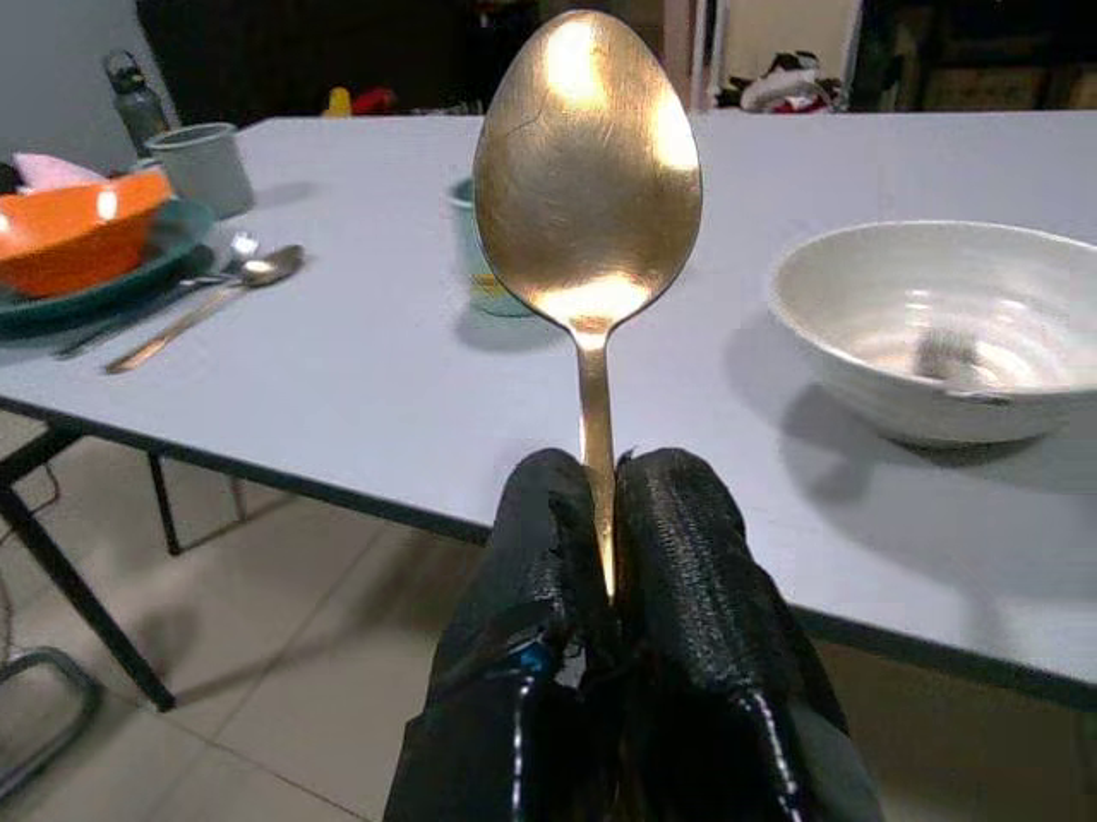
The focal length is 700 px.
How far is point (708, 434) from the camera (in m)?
0.36
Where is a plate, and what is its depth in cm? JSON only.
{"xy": [180, 223], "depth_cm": 58.9}
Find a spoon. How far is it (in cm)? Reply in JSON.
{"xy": [261, 273], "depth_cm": 55.0}
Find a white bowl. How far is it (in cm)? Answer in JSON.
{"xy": [866, 291], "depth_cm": 35.8}
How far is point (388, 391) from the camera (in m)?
0.42
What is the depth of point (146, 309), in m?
0.53
